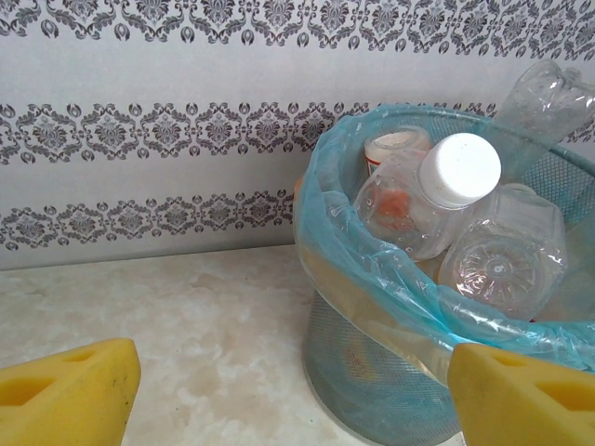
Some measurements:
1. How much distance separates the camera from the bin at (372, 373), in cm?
29.8cm.
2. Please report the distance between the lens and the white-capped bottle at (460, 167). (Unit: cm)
16.6cm.
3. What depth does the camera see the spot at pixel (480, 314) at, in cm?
19.0cm.
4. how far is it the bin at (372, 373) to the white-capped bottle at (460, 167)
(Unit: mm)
197mm.
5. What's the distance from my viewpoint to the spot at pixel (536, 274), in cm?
23.1cm.
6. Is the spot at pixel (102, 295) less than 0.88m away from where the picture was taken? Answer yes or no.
Yes.
